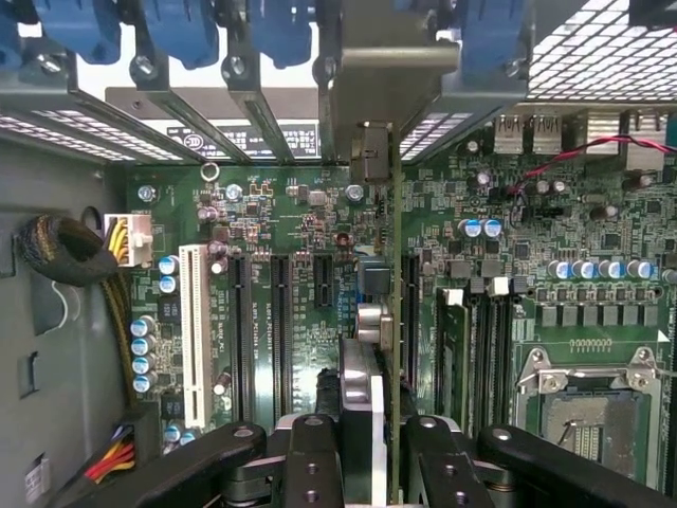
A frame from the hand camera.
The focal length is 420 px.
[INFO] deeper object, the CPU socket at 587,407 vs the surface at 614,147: CPU socket at 587,407
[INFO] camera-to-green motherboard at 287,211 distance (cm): 20.2
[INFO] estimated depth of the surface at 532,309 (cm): 20.9
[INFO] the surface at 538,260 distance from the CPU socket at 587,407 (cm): 8.0
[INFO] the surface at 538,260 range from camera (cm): 20.7
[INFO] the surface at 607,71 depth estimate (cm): 13.2
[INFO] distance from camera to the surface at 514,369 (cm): 21.1
